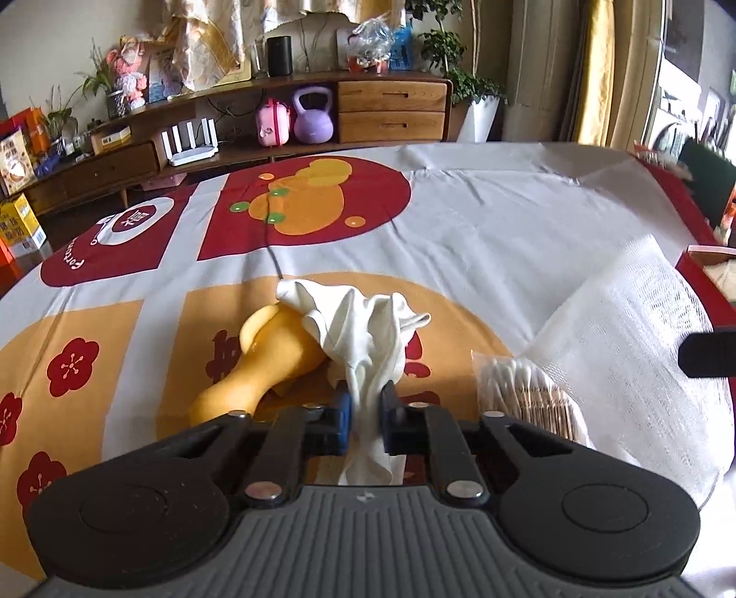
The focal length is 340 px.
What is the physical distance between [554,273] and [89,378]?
1.214 feet

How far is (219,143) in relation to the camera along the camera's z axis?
149.1 cm

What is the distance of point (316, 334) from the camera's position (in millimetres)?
155

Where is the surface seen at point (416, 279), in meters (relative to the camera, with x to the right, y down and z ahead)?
(0.039, -0.019, 0.252)

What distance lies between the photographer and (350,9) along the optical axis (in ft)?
3.72

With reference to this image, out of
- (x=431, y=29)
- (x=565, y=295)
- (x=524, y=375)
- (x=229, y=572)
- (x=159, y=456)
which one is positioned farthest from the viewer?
(x=431, y=29)

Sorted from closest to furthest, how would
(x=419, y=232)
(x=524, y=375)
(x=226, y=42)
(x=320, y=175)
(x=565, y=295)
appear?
(x=524, y=375) → (x=565, y=295) → (x=419, y=232) → (x=320, y=175) → (x=226, y=42)

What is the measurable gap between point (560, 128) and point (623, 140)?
0.35 metres

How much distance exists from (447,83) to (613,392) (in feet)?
5.28

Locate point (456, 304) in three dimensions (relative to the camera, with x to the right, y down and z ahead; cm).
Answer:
(6.3, -0.1, 23.3)

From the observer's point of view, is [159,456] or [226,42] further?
[226,42]

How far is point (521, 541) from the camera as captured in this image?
42 millimetres

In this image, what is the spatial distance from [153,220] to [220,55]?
143.4 cm

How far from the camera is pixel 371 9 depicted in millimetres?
1163

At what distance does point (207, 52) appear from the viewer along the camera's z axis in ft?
3.79

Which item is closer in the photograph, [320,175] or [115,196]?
[320,175]

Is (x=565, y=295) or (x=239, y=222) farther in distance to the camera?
(x=239, y=222)

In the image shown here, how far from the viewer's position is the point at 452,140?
1.55 meters

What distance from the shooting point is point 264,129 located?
52.00 inches

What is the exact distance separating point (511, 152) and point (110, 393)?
591 mm

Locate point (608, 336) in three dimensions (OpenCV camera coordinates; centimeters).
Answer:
(10.3, 1.3, 11.9)

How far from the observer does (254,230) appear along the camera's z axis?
302 millimetres

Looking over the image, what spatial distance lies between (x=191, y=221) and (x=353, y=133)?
4.235ft
